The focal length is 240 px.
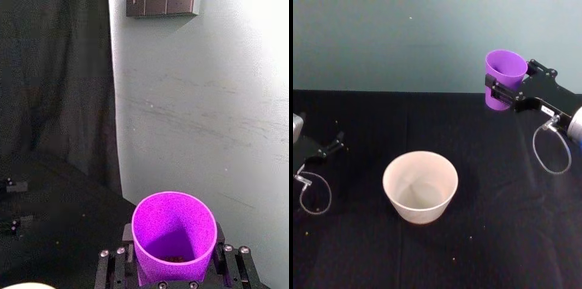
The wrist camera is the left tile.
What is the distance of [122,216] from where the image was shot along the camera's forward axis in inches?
21.94

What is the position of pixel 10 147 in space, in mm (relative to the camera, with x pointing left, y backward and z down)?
(463, -838, 12)

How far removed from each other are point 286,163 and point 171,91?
0.412m

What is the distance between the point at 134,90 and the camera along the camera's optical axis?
2.983 feet

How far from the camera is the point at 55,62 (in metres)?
0.847

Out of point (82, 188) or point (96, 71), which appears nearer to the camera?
point (82, 188)

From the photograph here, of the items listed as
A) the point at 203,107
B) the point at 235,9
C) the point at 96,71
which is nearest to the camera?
the point at 235,9

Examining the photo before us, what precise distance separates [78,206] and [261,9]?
652 millimetres

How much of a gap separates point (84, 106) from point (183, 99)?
40.0 cm

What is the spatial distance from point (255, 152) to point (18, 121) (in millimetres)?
766

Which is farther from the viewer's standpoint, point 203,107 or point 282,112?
point 203,107

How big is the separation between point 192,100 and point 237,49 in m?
0.196

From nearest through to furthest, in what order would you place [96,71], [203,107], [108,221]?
1. [108,221]
2. [203,107]
3. [96,71]

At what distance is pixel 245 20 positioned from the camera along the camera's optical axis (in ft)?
1.914

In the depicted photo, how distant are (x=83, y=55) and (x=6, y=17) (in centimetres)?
25.4

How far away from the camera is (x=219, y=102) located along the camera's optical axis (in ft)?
2.247

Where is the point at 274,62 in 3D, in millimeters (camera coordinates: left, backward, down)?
(-318, -561, -199)

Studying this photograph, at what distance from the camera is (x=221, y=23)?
2.055 feet

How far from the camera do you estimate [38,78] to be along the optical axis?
826 mm

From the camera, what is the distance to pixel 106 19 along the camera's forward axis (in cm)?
84.7

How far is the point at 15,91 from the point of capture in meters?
0.792

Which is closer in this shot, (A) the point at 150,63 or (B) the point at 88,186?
(B) the point at 88,186

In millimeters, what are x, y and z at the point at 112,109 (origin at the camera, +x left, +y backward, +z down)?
(121, -905, -131)
